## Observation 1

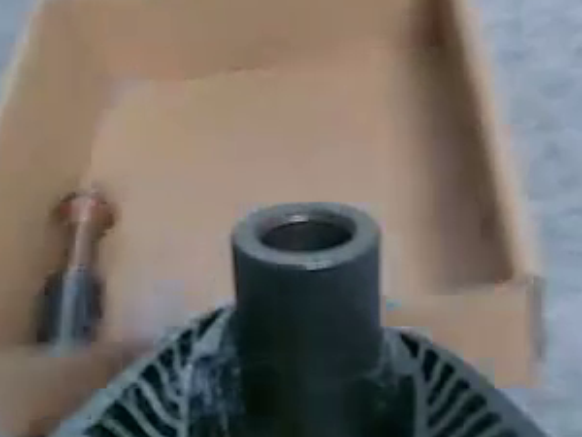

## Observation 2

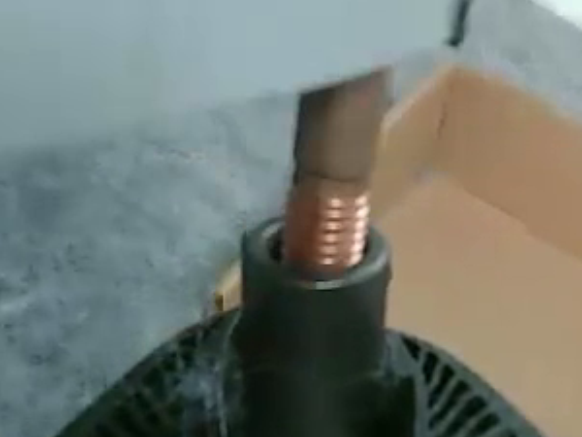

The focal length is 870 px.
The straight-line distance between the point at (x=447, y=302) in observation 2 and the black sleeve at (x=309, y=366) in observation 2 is 189 mm.
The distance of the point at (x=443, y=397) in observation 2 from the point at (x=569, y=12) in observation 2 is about 412 mm.
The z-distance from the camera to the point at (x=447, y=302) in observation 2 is 291 mm.
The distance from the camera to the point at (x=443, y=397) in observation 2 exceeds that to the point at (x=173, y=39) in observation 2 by 43 mm.
